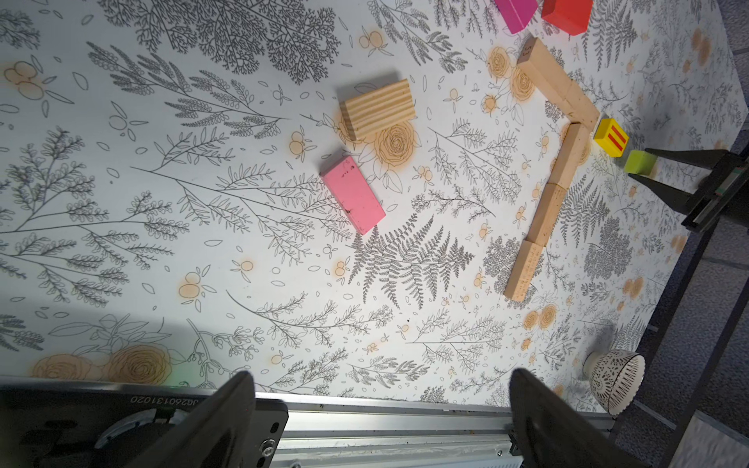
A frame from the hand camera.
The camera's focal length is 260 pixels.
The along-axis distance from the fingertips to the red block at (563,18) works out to 28.0 centimeters.
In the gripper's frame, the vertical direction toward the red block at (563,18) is up.
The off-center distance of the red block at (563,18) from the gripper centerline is 19.5 centimeters right.
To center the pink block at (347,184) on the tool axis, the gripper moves 2.5 centimeters left and 2.3 centimeters up.
